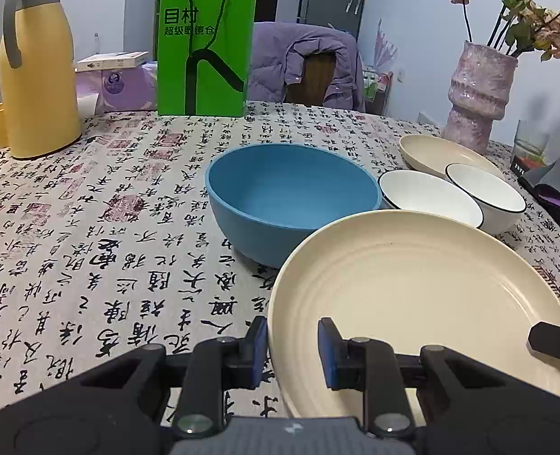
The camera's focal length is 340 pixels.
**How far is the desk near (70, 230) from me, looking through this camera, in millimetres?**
~306 millimetres

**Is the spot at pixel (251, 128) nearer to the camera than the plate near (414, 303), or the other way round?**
The plate near (414, 303)

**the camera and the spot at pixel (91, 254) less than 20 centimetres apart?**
No

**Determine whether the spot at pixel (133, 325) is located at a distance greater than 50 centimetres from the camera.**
No

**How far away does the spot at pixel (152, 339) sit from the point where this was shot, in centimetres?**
~22.4 centimetres

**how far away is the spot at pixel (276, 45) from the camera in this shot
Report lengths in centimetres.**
~117.0 centimetres

